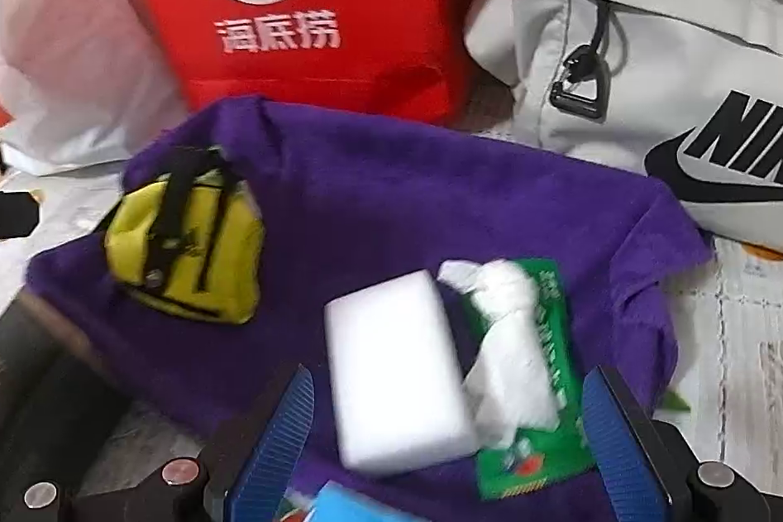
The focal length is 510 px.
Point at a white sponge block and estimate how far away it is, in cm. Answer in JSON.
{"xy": [398, 396], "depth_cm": 19.7}
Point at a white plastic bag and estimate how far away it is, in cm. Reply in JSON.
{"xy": [49, 50], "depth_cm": 28.0}
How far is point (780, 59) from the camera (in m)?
0.21
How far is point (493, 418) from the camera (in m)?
0.20
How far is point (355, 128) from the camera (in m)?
0.33
